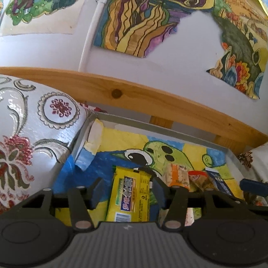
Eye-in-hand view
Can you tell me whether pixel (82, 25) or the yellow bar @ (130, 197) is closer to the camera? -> The yellow bar @ (130, 197)
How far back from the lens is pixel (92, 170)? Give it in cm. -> About 20.3 centimetres
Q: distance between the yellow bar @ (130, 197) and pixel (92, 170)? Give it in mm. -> About 66 millimetres
